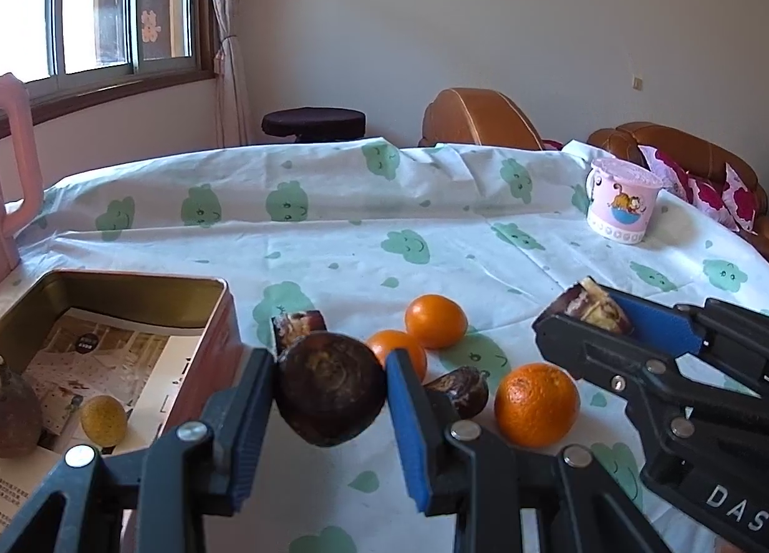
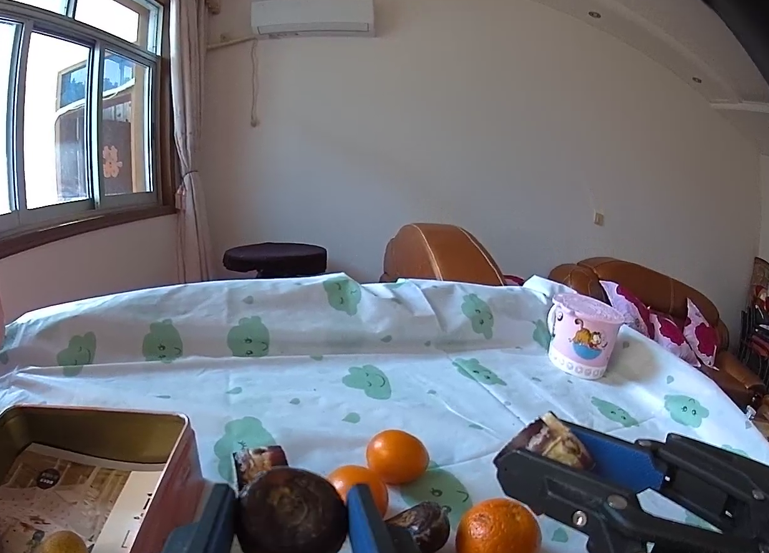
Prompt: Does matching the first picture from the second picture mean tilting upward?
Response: no

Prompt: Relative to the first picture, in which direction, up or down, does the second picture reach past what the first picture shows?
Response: up

